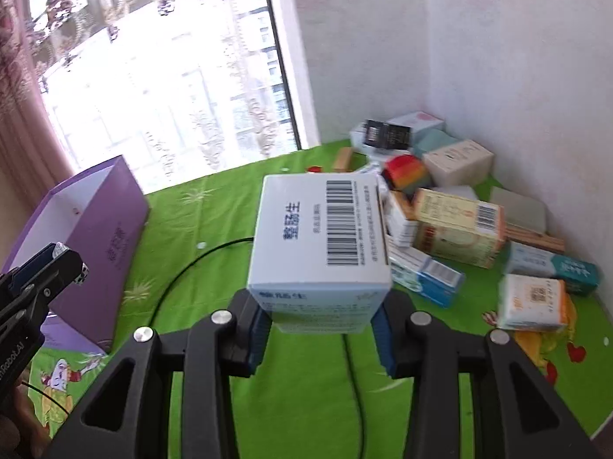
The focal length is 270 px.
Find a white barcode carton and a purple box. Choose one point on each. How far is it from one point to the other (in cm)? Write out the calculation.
White barcode carton: pixel (319, 273), depth ≈ 7.2 cm
Purple box: pixel (95, 212), depth ≈ 26.5 cm
Gap in the image plane ≈ 30.0 cm
Depth gap = 26.5 - 7.2 = 19.3 cm
Total distance = √(gap in the image plane² + depth gap²) = √(30.0² + 19.3²) = 35.7 cm
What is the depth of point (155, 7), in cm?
48.7
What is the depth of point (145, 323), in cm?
24.5
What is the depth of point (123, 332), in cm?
23.4
